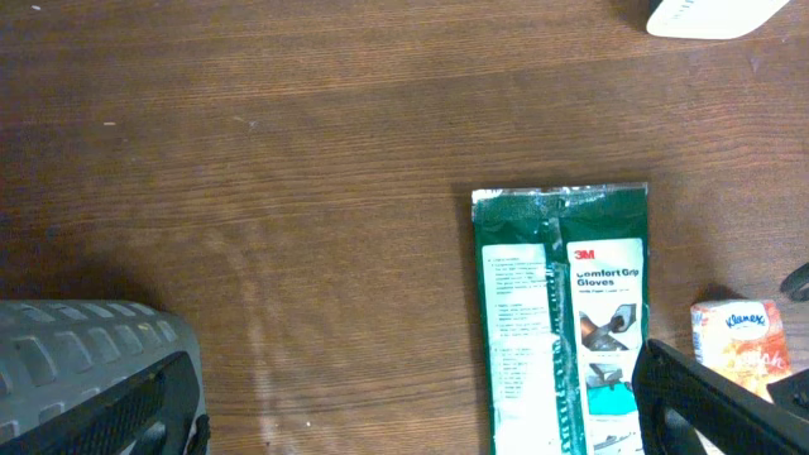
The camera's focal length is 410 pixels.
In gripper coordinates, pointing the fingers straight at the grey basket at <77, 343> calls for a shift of 0.18 m left and 0.08 m down.
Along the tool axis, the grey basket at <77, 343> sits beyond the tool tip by 0.10 m.
